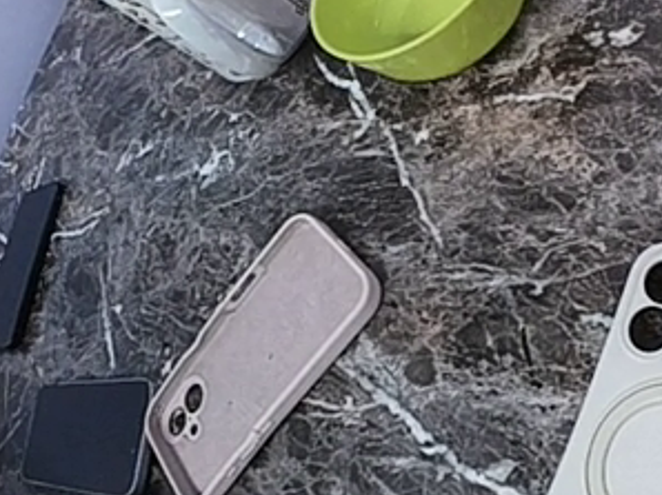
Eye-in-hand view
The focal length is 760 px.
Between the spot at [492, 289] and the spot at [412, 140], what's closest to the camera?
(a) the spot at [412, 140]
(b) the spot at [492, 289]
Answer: b
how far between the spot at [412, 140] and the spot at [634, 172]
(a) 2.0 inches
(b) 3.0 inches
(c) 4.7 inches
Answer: c
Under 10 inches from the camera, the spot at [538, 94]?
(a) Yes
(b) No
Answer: b
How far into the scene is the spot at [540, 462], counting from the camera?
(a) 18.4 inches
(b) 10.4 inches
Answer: b
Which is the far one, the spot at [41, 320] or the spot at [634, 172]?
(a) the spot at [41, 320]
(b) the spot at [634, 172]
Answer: a
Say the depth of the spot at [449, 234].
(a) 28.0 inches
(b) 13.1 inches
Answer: b
